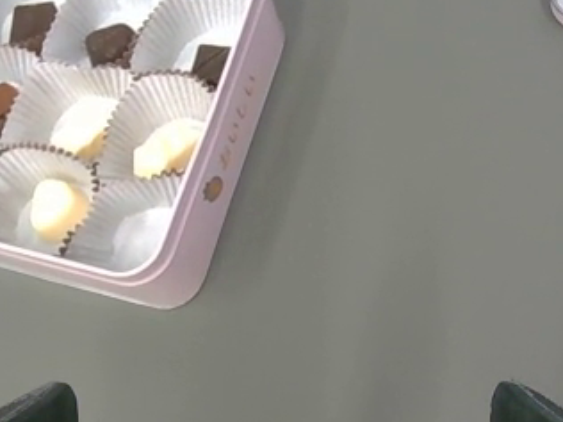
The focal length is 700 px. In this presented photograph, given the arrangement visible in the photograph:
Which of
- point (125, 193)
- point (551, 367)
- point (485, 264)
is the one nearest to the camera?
point (551, 367)

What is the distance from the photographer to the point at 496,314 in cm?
32.1

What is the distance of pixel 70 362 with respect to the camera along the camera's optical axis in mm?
358

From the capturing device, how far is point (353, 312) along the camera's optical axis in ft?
1.103

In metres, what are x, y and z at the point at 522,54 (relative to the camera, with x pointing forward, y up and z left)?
(0.371, 0.080, -0.126)

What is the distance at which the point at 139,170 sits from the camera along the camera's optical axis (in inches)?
14.35

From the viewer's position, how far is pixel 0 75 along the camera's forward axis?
411mm

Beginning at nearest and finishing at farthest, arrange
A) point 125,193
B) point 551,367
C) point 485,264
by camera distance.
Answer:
point 551,367 → point 485,264 → point 125,193

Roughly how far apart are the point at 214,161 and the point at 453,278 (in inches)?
5.04

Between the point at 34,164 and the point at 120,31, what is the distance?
9.1cm

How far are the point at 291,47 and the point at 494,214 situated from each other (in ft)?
0.487

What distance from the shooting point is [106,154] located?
0.365 m

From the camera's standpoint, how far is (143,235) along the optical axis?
366 mm

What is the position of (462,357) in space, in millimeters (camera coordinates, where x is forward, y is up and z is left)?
(317, -68, -84)

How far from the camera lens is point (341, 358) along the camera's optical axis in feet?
1.078

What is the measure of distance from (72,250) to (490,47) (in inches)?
9.43

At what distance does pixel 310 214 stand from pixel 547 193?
0.117m

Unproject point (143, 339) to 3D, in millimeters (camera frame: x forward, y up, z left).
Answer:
(354, -66, 71)

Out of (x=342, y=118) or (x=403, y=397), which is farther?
(x=342, y=118)

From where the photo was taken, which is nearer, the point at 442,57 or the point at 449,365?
the point at 449,365

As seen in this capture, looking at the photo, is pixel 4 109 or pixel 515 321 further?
pixel 4 109

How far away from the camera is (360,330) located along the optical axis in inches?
13.08

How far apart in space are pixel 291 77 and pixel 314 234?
94 mm
